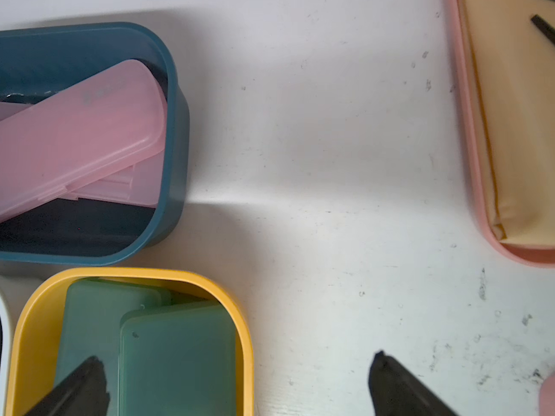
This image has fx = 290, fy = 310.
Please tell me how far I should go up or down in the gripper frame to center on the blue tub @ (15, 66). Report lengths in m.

0.078 meters up

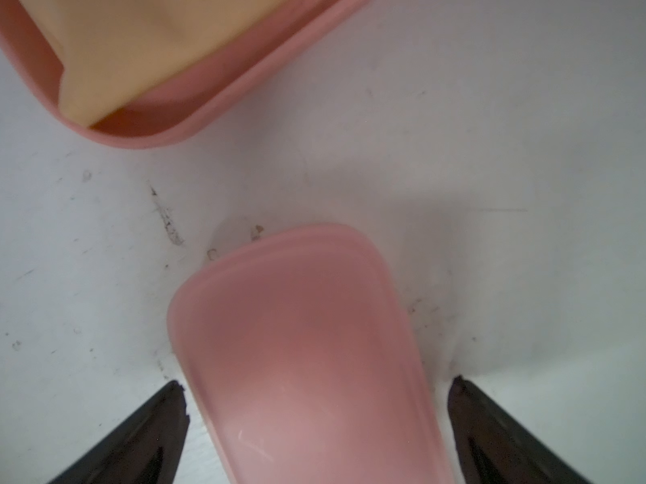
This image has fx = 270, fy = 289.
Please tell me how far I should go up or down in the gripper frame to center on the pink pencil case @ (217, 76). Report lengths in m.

0.092 meters up

